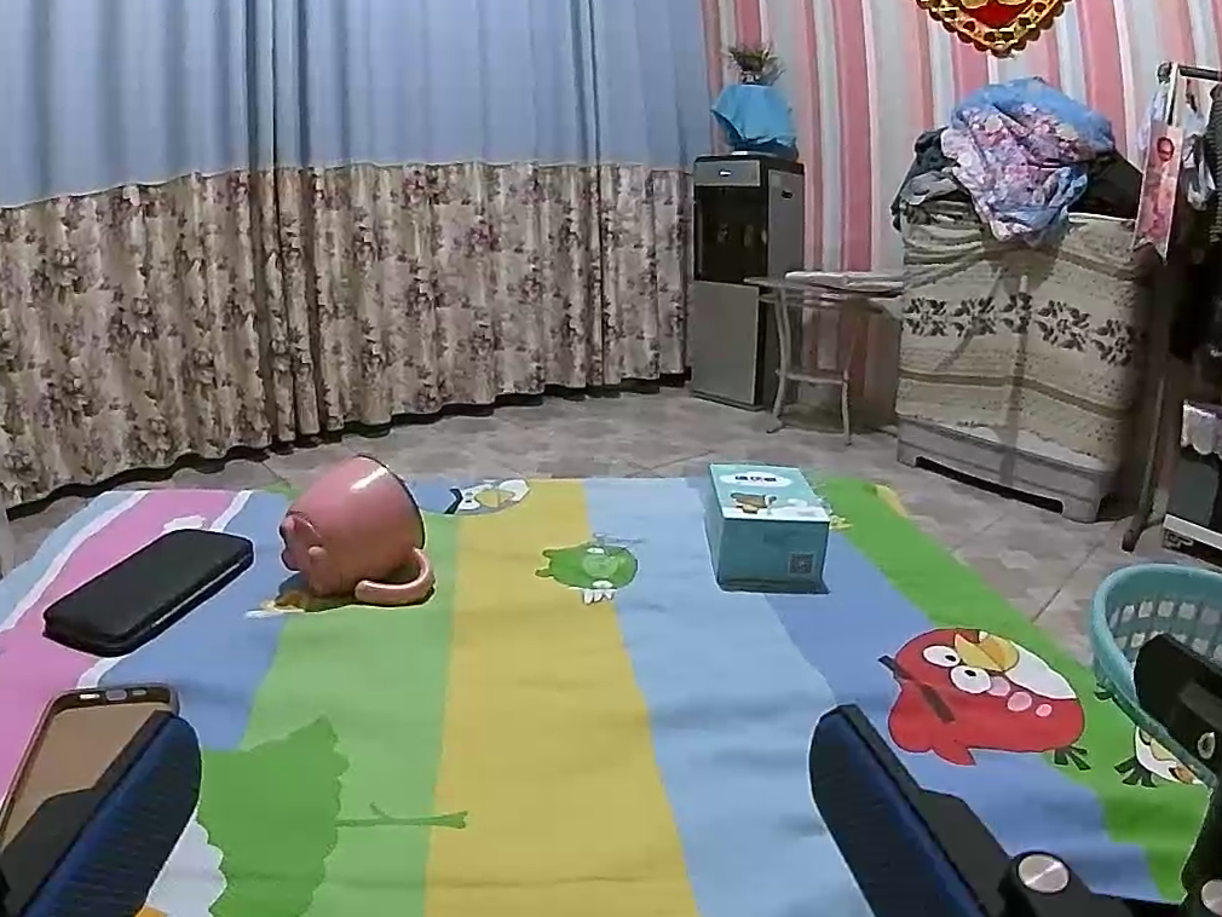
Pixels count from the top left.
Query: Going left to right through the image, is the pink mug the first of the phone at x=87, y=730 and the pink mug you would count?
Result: no
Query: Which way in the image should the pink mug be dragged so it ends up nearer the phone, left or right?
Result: left
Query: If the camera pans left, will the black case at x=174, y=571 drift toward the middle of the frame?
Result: yes
